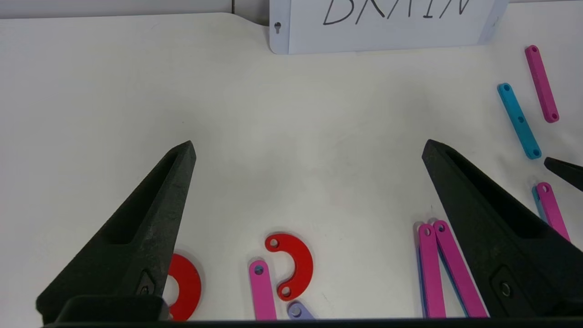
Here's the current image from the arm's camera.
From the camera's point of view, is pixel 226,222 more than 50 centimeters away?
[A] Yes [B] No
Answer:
B
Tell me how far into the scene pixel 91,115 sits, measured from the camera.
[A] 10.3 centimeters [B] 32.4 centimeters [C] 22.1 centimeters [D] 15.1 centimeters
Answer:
B
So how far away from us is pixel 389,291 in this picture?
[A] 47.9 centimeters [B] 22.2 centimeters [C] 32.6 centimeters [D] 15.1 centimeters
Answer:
C
